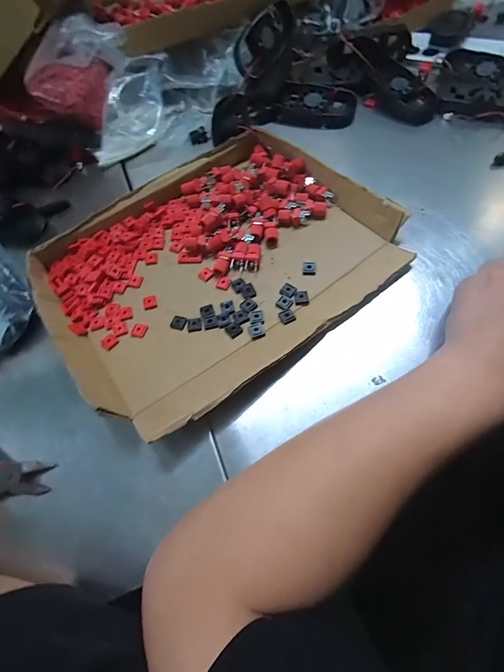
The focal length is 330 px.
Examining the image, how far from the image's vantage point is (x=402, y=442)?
216mm

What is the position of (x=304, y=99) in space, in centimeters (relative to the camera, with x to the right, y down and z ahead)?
(7.2, -32.4, 45.8)

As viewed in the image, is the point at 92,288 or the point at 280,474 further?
the point at 92,288

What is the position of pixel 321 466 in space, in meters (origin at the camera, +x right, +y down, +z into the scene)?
(0.044, 0.083, 0.208)

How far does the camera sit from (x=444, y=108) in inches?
16.89

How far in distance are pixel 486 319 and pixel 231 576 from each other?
0.785 feet

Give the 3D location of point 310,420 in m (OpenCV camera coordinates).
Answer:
(0.119, 0.174, 0.672)

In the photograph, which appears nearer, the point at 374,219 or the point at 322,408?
the point at 374,219

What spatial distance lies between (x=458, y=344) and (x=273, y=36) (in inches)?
19.15

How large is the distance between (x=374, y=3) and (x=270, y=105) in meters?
0.242

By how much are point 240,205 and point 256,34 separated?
0.274 m

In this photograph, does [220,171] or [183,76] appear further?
[183,76]

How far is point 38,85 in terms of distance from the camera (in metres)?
0.443

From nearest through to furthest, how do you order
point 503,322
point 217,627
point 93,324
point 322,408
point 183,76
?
point 217,627
point 503,322
point 93,324
point 183,76
point 322,408

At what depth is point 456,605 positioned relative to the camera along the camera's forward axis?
40.8 centimetres

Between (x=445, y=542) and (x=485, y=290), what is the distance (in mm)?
404

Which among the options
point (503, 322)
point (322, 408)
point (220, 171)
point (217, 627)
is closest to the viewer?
point (217, 627)

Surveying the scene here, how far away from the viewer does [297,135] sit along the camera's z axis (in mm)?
469

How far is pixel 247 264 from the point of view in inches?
13.29

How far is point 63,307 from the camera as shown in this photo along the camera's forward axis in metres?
0.333

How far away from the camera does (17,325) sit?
329 millimetres

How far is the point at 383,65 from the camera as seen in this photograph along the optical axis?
451mm

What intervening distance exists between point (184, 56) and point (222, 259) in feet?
1.130
